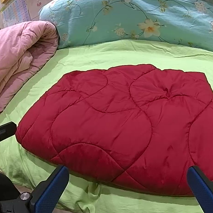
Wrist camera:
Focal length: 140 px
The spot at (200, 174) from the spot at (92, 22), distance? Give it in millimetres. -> 771
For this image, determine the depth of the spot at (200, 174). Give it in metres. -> 0.081
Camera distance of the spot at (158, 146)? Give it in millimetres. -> 196
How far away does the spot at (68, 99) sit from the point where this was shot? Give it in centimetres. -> 33.5
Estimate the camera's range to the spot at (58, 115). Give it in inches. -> 11.9
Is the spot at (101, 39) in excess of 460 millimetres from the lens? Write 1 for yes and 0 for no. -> 1
